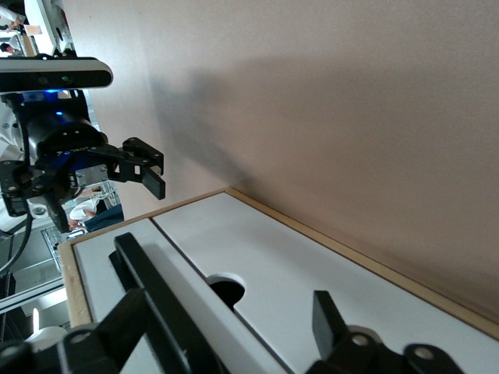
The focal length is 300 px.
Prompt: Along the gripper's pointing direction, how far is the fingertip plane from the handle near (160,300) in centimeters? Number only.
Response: 0.6

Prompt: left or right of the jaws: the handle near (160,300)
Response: left

